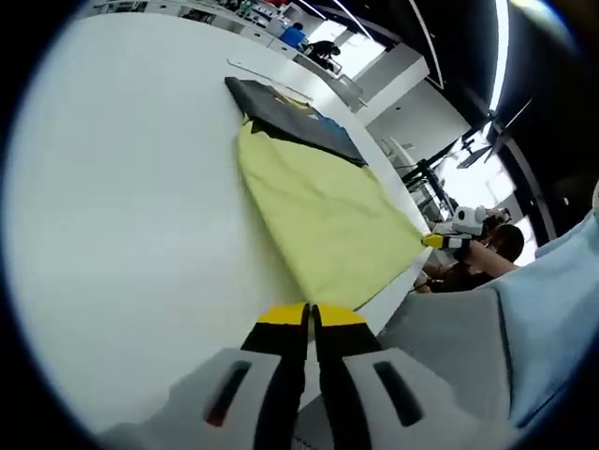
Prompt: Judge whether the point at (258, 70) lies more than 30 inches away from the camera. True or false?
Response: False

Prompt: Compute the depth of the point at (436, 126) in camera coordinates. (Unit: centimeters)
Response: 364.5 centimeters

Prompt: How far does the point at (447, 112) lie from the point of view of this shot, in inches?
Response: 133.5 inches

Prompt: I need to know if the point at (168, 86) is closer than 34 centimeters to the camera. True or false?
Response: True

